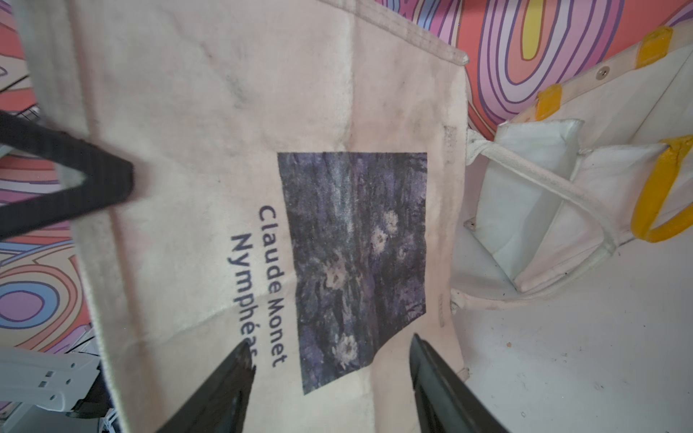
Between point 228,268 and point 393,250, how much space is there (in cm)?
13.9

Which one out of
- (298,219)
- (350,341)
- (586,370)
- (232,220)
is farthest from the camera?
(586,370)

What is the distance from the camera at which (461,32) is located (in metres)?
0.48

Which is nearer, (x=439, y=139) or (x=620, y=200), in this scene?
(x=439, y=139)

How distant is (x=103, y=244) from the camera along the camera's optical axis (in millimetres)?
106

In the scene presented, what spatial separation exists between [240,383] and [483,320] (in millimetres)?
417

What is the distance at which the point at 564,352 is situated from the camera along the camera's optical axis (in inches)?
13.25

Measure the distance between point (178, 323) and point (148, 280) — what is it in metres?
0.03

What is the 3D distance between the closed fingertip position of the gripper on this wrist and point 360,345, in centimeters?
10.7

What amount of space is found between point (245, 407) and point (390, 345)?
16.8 cm

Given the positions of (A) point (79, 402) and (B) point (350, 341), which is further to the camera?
(A) point (79, 402)

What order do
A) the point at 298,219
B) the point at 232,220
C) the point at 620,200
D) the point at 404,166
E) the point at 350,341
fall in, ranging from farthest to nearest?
the point at 620,200 → the point at 404,166 → the point at 350,341 → the point at 298,219 → the point at 232,220

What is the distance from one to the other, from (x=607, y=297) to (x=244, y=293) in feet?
1.67

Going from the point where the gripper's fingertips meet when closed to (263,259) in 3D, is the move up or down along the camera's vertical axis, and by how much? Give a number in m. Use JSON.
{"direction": "up", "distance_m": 0.025}

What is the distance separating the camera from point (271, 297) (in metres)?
0.15

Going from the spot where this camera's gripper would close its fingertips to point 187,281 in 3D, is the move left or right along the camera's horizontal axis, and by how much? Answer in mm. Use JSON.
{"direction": "left", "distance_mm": 80}

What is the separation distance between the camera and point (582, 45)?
15.99 inches

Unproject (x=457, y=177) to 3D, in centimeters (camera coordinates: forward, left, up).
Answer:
(25.1, -12.7, 3.8)

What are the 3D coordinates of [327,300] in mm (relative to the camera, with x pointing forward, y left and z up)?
(176, 5, -57)

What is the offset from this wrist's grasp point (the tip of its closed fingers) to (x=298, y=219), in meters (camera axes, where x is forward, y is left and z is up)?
(0.066, 0.025, 0.049)

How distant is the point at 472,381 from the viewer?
347 millimetres

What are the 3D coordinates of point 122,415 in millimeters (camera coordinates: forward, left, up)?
(108, 95, -83)

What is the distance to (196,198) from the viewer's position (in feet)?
0.42

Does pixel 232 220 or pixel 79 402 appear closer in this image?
pixel 232 220

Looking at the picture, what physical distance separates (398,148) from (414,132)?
2.3 cm

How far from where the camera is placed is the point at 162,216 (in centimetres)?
12.1

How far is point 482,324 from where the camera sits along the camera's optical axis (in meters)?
0.38
